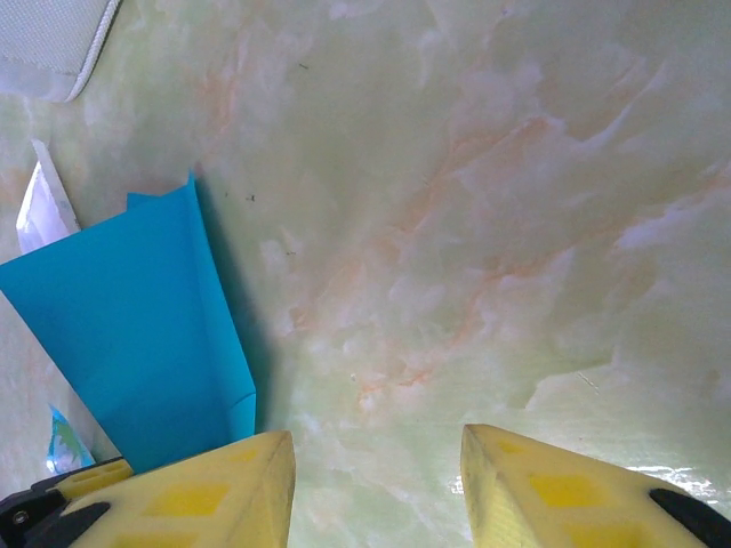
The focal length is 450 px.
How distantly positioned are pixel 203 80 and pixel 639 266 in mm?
174

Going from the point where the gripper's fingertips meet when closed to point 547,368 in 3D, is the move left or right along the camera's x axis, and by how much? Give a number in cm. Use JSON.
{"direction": "right", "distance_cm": 4.5}

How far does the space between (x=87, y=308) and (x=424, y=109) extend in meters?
0.154

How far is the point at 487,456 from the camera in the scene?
76 millimetres

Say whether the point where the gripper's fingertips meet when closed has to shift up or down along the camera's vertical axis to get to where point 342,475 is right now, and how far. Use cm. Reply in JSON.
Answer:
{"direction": "down", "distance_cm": 3.9}

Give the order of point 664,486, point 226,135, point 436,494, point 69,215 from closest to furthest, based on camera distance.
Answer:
point 664,486, point 436,494, point 226,135, point 69,215

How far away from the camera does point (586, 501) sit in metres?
0.065

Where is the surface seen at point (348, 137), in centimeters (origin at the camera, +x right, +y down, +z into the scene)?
(-0.6, -4.4, 14.3)

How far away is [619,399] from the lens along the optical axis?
10.6 cm

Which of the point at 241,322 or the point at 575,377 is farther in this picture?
the point at 241,322

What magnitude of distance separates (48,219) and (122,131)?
111 mm

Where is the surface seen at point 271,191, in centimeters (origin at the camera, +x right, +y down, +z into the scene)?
(-3.7, -3.2, 16.9)

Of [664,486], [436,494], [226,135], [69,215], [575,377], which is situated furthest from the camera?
[69,215]

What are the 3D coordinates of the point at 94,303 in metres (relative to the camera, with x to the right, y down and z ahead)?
(-0.112, 0.012, 0.180)

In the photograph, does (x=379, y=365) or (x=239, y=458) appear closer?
(x=239, y=458)

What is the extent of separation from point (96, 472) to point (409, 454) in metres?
0.146

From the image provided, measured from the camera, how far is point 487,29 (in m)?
0.113

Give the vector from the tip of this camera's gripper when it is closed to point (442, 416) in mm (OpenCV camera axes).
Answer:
(21, 7, 44)

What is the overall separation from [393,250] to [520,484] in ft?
0.275

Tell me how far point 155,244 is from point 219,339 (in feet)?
0.158

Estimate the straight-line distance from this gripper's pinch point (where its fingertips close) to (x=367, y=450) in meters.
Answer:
0.070

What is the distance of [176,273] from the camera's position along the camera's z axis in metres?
0.188

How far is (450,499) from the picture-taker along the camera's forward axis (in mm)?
139

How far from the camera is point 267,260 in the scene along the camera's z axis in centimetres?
17.5

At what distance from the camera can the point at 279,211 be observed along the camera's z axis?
0.168 meters

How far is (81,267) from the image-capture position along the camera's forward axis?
0.589 ft

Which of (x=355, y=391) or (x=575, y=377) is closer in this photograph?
(x=575, y=377)
